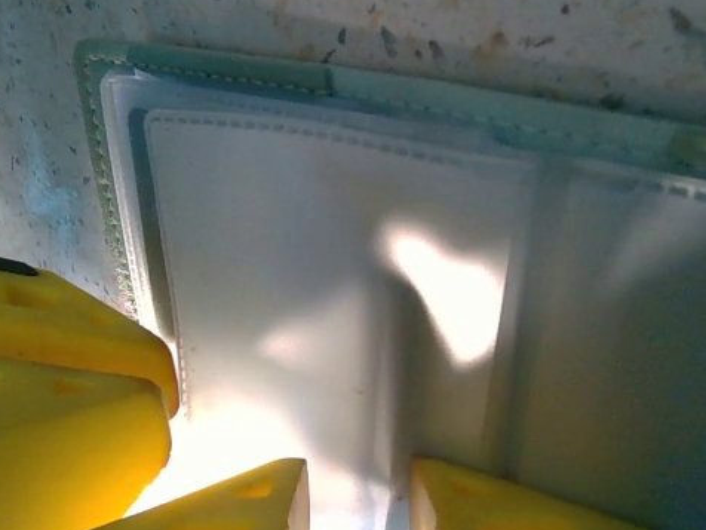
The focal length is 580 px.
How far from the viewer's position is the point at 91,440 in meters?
0.08

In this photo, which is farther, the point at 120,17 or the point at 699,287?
the point at 120,17

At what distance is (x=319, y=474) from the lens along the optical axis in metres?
0.10

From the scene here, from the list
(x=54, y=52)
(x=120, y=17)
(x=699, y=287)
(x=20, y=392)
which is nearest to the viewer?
(x=699, y=287)

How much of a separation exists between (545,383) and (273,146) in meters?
0.05

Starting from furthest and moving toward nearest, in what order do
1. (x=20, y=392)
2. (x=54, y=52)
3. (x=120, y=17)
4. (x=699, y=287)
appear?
(x=54, y=52)
(x=120, y=17)
(x=20, y=392)
(x=699, y=287)

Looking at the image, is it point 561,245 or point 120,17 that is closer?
point 561,245

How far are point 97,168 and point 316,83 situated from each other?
0.246 feet

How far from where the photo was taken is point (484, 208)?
0.07 m

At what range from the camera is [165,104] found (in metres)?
0.10

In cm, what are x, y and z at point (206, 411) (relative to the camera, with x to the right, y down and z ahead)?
(-3.1, 3.1, 12.2)

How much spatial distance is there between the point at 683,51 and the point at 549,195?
1.8 cm

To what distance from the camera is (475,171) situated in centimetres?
6.7

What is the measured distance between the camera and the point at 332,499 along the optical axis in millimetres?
105

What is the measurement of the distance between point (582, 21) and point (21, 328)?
0.09m

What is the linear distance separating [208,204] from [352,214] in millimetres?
32

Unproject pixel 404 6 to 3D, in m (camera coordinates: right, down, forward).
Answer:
(0.006, -0.032, 0.071)

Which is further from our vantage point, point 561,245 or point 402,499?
point 402,499

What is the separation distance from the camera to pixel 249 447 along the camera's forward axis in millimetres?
116

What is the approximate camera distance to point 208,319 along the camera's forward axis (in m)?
0.11

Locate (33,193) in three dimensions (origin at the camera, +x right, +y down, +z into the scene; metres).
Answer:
(-0.090, -0.020, 0.162)

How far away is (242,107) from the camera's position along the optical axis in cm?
8.8
